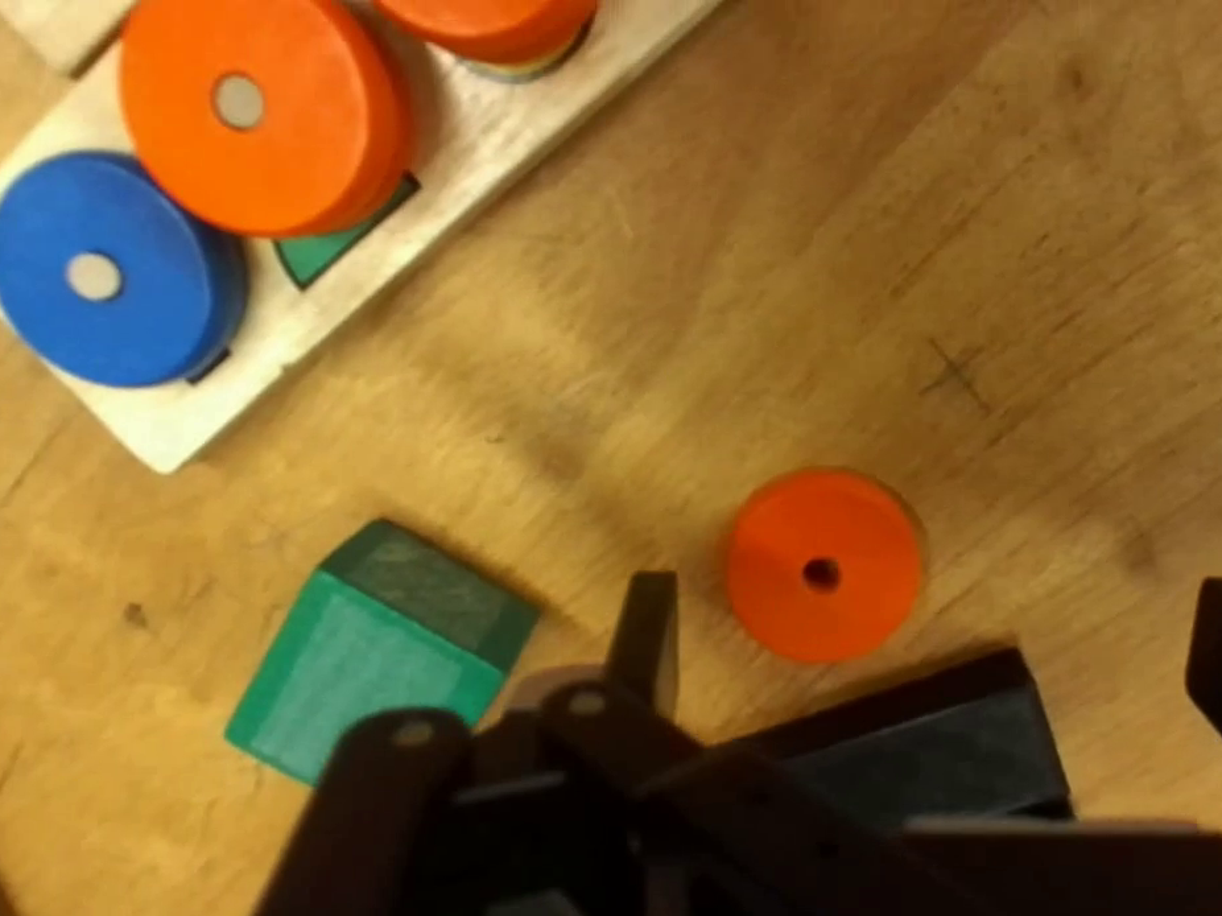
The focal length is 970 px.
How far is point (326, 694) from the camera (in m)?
0.16
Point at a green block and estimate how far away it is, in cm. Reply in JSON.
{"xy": [370, 661], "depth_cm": 16.0}
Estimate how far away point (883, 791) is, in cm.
17.7
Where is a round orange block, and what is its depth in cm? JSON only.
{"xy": [824, 528], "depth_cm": 16.7}
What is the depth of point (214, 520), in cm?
18.4
